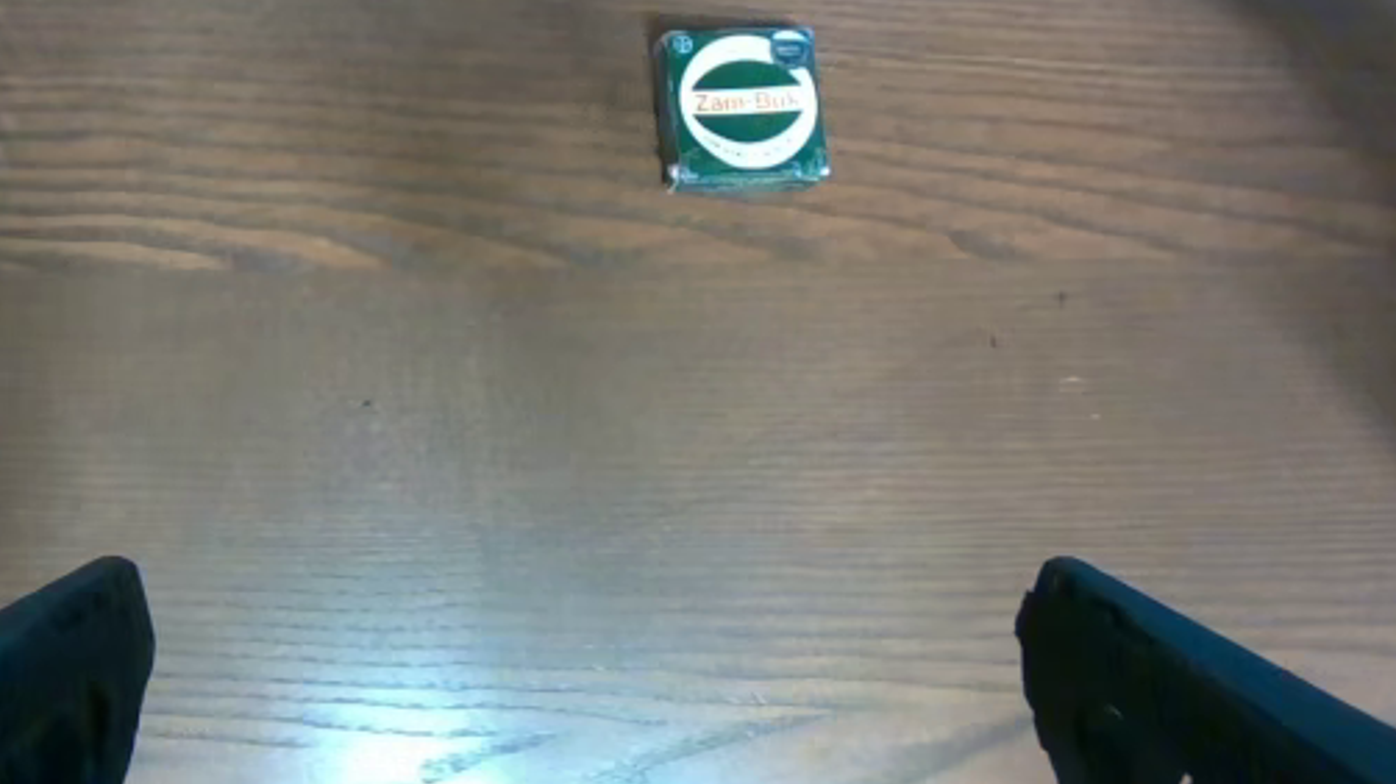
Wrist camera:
Q1. how wide the green packet is, in millimetres? Format: JSON
A1. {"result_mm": 65}

Q2. From the camera, how far is the green packet, in millimetres? Format: JSON
A2. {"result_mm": 362}

